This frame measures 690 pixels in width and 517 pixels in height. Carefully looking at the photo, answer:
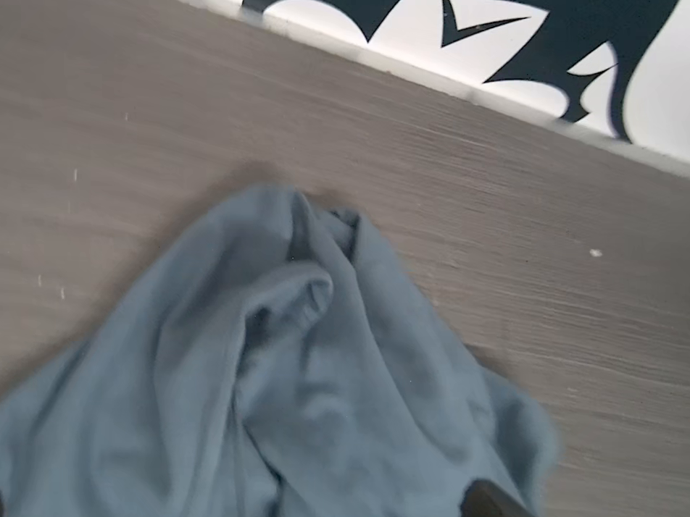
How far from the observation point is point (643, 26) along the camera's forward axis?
1.523 ft

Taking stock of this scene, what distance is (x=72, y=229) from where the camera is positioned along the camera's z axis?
0.274 metres

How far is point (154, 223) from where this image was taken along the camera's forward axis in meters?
0.303

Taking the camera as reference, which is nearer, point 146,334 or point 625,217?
point 146,334

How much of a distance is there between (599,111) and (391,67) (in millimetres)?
228

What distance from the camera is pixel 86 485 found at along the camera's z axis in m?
0.242

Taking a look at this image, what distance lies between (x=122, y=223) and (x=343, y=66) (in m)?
0.229

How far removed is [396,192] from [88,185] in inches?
9.27

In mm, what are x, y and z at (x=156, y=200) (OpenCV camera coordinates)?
(-126, -37, 308)

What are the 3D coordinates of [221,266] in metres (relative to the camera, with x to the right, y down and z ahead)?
(-0.079, 0.005, 0.302)

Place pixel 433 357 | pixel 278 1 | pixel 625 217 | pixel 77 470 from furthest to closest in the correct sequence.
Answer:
pixel 625 217
pixel 278 1
pixel 433 357
pixel 77 470

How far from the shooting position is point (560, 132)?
52.4 centimetres

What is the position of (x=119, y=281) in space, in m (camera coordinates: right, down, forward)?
(-0.140, 0.014, 0.282)

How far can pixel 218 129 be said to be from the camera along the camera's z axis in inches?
13.58

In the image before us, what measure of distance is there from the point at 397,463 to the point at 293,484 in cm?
5.9

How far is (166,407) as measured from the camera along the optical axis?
24.8cm

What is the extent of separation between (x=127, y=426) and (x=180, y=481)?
0.140ft

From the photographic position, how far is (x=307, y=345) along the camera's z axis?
30.9 centimetres

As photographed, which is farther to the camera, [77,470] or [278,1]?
[278,1]

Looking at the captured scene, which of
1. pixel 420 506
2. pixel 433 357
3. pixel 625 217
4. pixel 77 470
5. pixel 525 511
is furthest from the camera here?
pixel 625 217

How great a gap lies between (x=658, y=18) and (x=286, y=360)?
0.398 m

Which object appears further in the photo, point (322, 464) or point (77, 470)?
point (322, 464)

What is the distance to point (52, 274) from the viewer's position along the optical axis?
262mm
